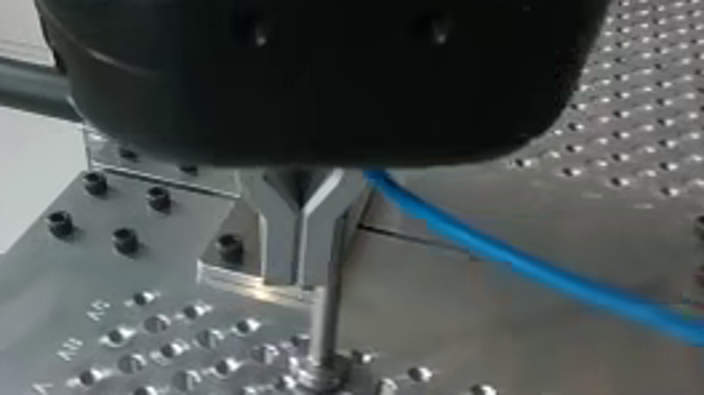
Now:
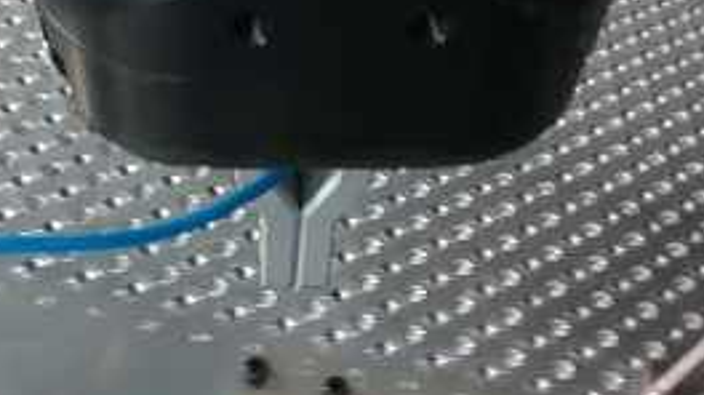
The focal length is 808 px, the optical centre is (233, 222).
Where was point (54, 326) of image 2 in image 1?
[506, 192]
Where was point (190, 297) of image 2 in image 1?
[622, 180]
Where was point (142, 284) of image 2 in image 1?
[575, 170]
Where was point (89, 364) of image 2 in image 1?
[545, 216]
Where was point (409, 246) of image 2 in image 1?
out of view
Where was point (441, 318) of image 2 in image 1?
out of view
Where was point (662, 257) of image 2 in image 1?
out of view
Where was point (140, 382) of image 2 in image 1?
[595, 230]
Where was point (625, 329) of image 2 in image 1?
out of view
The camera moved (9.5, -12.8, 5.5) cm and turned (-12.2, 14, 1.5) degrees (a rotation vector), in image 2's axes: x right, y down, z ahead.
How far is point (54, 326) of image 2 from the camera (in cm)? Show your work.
Same point in image 1: (506, 192)
Lens distortion: small
Without the rotation = (506, 192) rotated by (12.2, -14, -1.5) degrees = (300, 16)
Shift in y = 16 - 326 = -310 px
Pixels from centre = 16 - 222 = -206 px
Depth = (focal length * move down - pixels from centre * move ahead) / shift = (808 * (-12.8) - (-206) * 5.5) / (-310) = (-10342.4 - (-1133)) / (-310) = -9209.4 / (-310) = 29.7 cm
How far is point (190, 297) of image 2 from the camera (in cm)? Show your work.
Same point in image 1: (622, 180)
Lens distortion: small
Without the rotation = (622, 180) rotated by (12.2, -14, -1.5) degrees = (405, 6)
Shift in y = 6 - 297 = -291 px
Pixels from centre = 6 - 222 = -216 px
Depth = (focal length * move down - pixels from centre * move ahead) / shift = (808 * (-12.8) - (-216) * 5.5) / (-291) = (-10342.4 - (-1188)) / (-291) = -9154.4 / (-291) = 31.5 cm
